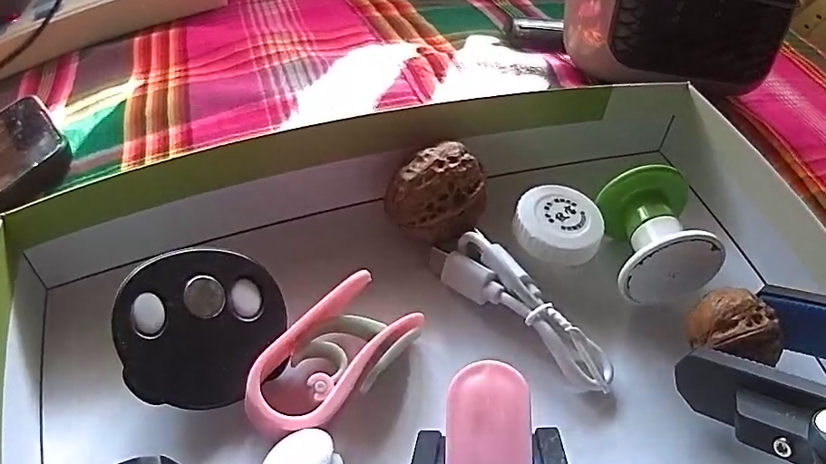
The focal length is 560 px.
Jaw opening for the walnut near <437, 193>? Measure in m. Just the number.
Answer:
0.029
